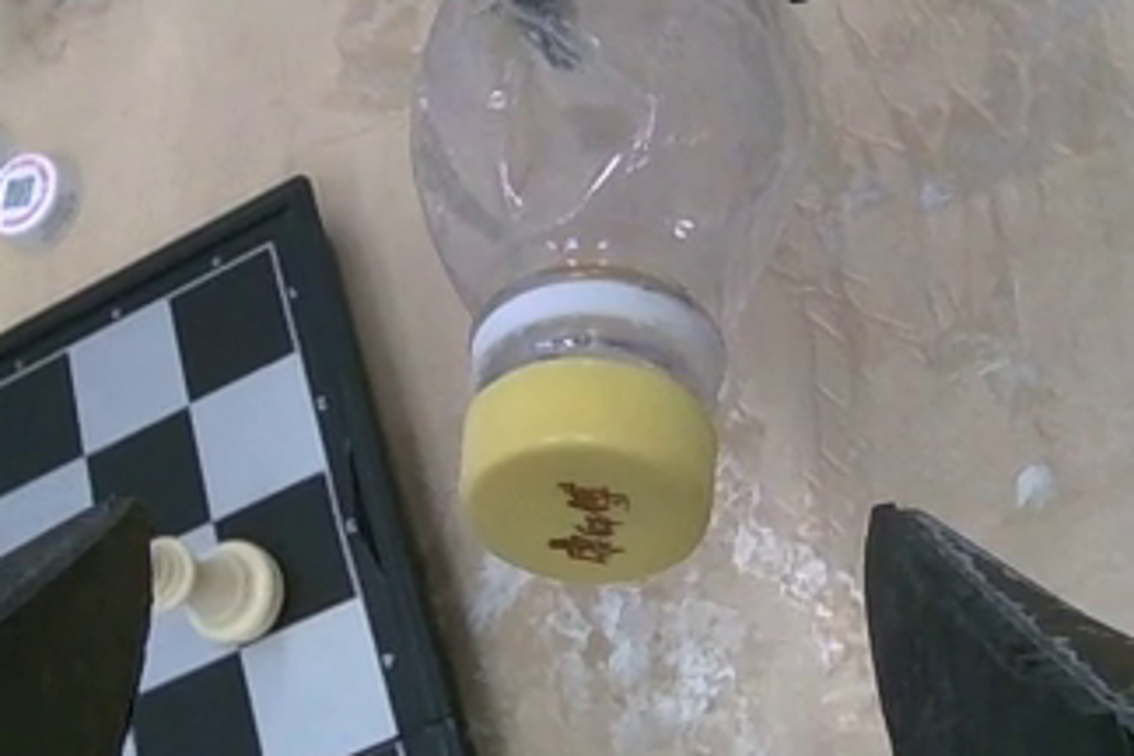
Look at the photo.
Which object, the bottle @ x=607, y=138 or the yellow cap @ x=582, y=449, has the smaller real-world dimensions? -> yellow cap
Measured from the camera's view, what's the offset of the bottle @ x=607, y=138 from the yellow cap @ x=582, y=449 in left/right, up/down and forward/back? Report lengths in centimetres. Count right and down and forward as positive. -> (+0.3, -3.7, +2.3)
